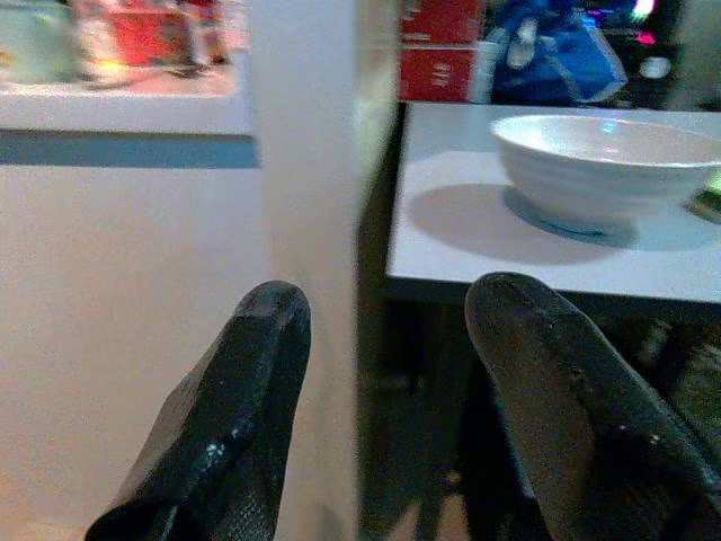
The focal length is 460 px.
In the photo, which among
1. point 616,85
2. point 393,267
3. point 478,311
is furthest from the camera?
point 616,85

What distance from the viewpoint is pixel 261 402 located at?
0.207 feet

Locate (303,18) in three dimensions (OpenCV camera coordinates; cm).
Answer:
(-4.2, -20.2, 36.6)

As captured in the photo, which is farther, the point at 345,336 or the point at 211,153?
the point at 345,336

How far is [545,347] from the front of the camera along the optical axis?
0.231ft

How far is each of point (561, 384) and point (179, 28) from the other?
865mm

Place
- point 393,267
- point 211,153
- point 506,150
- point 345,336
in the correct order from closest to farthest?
point 393,267 < point 506,150 < point 211,153 < point 345,336

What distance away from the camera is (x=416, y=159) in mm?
501

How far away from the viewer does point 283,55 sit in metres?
0.382

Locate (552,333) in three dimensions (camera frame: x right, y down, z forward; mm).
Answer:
(31, 10, 72)

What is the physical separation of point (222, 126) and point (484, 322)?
0.383 m

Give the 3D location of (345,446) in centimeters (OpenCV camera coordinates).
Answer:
(-1.4, 23.9, 60.8)

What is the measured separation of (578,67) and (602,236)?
744 millimetres

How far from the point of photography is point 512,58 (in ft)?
2.873

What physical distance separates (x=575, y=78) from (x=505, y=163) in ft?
2.310

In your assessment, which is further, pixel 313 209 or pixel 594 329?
pixel 313 209

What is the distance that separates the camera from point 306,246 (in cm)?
46.7

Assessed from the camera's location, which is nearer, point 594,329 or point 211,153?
point 594,329

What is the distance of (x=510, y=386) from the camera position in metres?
0.085

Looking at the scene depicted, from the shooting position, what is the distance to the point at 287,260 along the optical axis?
18.91 inches

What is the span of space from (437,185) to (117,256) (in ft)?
1.214

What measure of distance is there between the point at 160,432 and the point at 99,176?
495 mm

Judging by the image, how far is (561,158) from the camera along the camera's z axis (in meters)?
0.292
